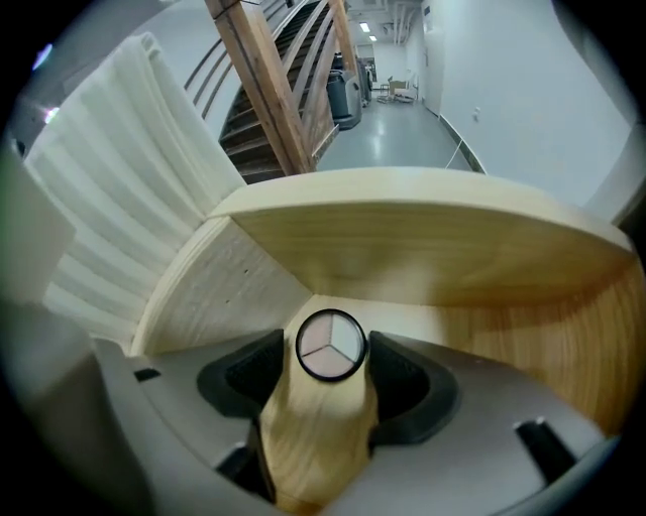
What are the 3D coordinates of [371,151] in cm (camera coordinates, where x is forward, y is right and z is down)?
(118.9, 40.2, -96.3)

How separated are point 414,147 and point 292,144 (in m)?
1.162

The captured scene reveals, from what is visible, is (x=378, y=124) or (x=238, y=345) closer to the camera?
(x=238, y=345)

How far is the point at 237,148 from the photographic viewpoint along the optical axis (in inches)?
50.65

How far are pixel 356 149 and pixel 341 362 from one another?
5.316 feet

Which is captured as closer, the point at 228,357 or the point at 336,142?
the point at 228,357

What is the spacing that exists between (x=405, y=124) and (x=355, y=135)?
0.744 m

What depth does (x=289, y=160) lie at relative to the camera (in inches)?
31.40

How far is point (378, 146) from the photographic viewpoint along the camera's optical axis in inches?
48.04

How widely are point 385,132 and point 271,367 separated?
208.8cm

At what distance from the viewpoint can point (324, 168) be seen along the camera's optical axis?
1.177 meters

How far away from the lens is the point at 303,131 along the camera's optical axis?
0.731 meters

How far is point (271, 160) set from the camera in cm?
118.6

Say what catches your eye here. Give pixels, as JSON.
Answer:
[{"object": "round compact", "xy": [330, 346]}, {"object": "open wooden drawer", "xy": [434, 247]}]

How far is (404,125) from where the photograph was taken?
1.437 m

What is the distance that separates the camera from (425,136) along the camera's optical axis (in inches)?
47.74

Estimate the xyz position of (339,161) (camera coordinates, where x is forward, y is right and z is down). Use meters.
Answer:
(1.190, 0.106, -0.834)

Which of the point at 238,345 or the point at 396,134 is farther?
the point at 396,134
